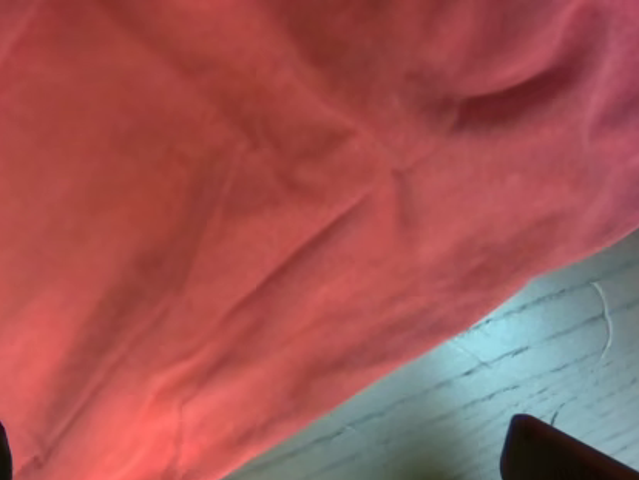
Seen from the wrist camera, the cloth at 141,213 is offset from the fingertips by 0.043 meters to the left.
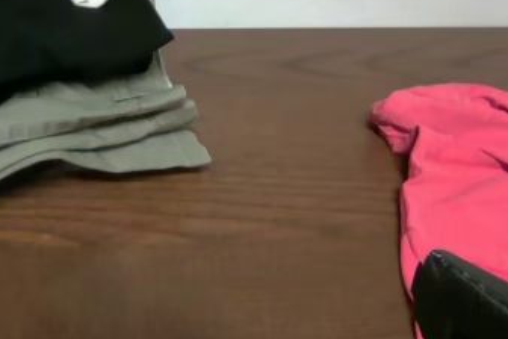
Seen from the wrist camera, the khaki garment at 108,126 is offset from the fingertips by 0.055 meters to the left.
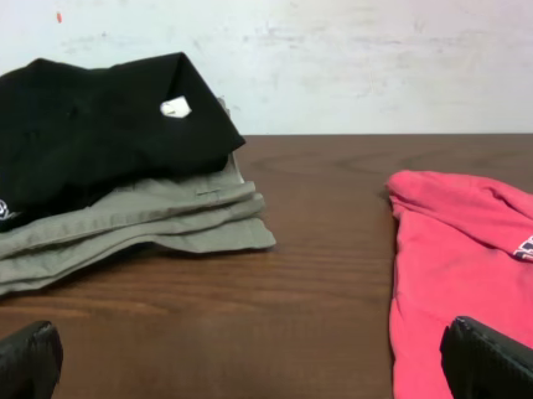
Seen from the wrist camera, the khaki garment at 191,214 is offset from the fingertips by 0.055 meters to the left.
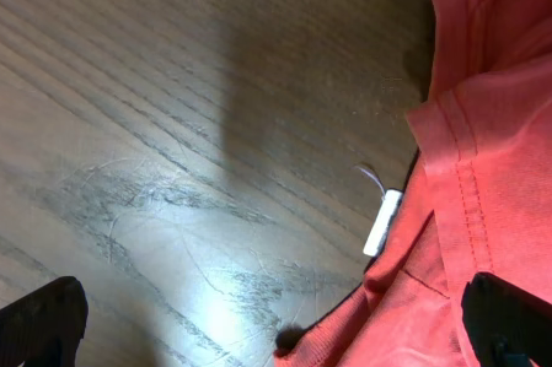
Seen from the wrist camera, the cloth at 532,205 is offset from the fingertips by 0.096 meters to the right.
